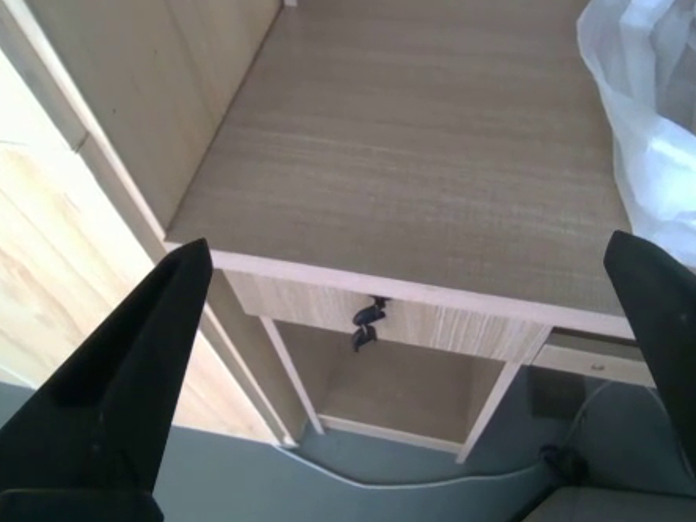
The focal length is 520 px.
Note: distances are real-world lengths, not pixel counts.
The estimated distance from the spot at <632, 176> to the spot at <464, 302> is 145 mm.
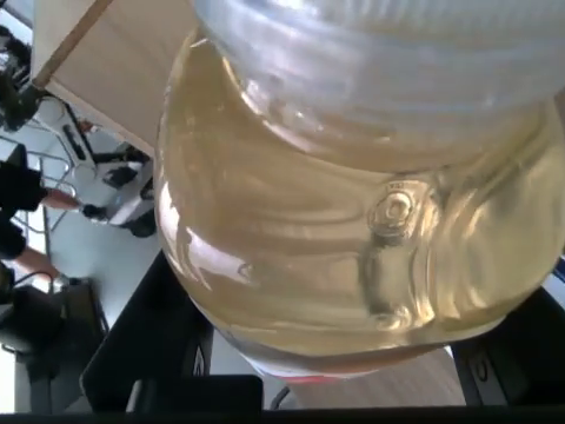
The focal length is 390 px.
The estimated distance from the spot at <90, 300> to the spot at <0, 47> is 1341 mm.
